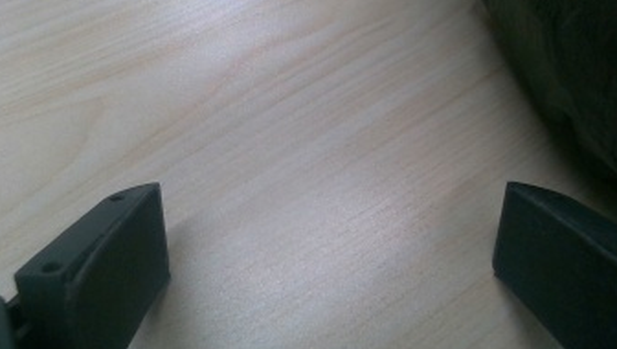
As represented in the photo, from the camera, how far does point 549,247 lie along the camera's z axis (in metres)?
0.082

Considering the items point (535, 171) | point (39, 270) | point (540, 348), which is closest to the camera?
point (39, 270)

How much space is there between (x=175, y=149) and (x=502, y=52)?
13.2 centimetres

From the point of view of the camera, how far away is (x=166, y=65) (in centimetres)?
15.1

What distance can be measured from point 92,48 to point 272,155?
0.085m

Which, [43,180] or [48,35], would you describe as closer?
[43,180]

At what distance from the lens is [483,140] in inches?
5.67

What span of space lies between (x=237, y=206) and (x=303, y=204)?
0.071 ft

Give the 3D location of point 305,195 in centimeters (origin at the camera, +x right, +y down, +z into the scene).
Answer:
(-0.1, 0.7, 13.2)

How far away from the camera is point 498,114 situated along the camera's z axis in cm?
14.9

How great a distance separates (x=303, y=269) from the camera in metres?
0.122

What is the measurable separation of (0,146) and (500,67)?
18.6 cm

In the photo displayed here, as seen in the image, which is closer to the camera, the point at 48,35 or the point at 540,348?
the point at 540,348

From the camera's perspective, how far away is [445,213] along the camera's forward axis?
13.2cm

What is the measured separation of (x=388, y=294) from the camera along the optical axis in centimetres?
12.0

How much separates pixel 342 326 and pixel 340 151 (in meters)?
0.057

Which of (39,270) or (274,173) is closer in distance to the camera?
(39,270)

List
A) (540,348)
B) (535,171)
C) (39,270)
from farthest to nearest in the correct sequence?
(535,171), (540,348), (39,270)

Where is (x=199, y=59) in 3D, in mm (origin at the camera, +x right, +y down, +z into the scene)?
(-42, -44, 152)

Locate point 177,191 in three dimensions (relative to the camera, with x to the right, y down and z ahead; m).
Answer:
(-0.044, 0.006, 0.130)

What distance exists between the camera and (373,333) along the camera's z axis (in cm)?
11.5

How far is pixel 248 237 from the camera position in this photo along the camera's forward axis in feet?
0.410
